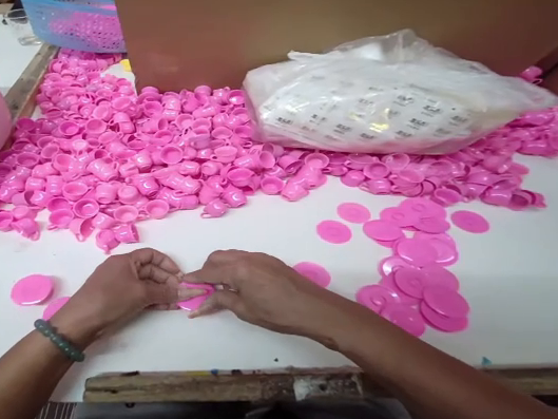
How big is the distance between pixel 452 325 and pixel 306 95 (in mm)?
346

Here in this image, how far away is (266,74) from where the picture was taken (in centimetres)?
43.8

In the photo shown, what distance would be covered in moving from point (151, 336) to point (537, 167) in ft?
1.914

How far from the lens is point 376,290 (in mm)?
398

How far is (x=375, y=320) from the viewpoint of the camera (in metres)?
0.280

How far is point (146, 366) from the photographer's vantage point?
0.300 m

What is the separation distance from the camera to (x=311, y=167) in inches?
18.53

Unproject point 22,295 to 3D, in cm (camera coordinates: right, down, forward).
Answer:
(-24.9, 11.7, 28.3)

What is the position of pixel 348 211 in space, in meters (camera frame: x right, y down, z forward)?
(0.081, 0.001, 0.464)

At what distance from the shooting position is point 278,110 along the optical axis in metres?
0.399

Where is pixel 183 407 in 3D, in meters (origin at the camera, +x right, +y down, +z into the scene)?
(-0.099, 0.267, 0.351)

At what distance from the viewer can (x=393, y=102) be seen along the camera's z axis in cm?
41.2

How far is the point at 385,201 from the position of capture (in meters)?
0.492

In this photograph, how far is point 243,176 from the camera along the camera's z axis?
1.356ft

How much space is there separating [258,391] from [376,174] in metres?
0.354

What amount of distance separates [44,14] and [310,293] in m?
0.756
